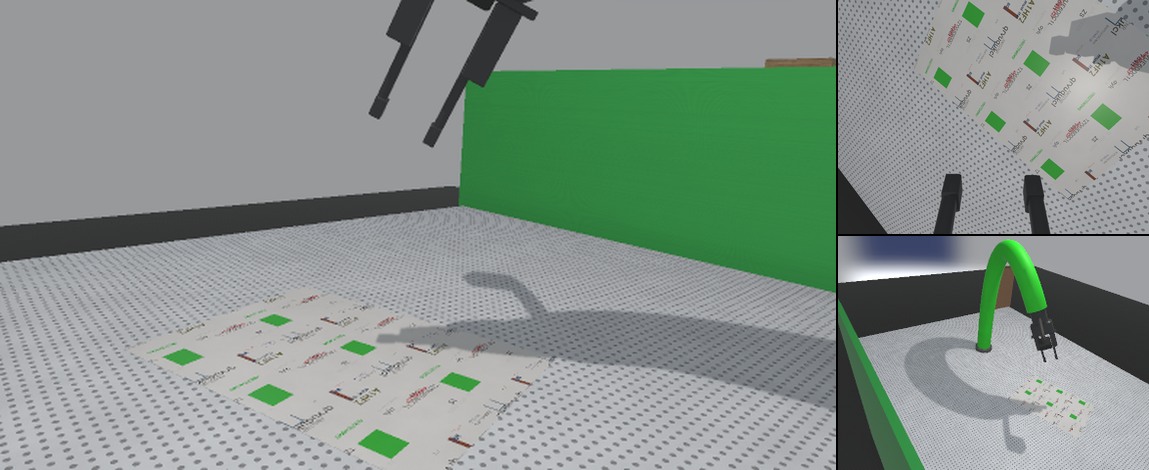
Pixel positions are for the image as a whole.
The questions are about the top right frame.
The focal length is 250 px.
Measured along the approach axis, the fingertips are short of the sheet of paper by 7.1 in.
To line the gripper up with the sheet of paper, it needs to move 2.4 in right.
